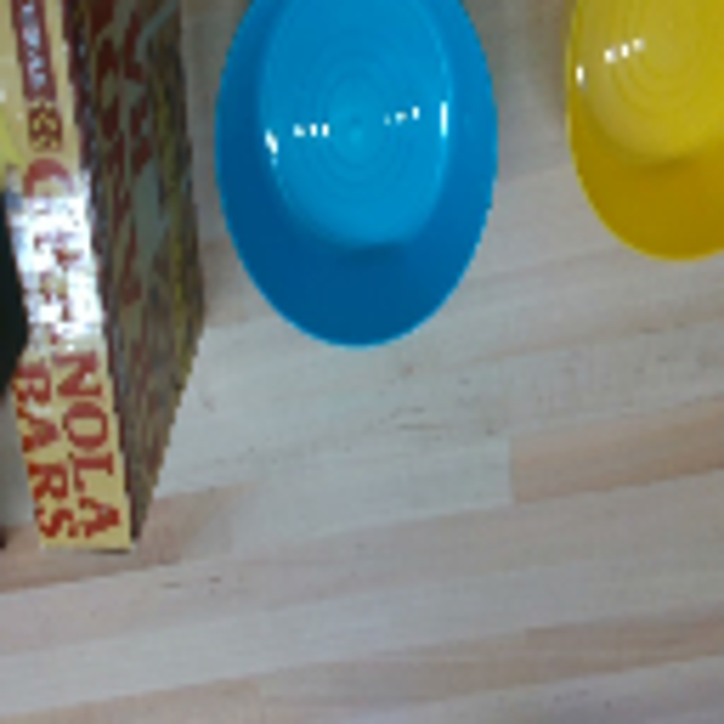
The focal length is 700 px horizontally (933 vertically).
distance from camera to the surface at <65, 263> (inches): 8.9
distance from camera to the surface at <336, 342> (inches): 12.5
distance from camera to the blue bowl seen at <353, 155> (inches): 13.2
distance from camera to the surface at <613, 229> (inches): 12.1
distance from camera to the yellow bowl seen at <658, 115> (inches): 13.0
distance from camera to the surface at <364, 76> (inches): 12.7
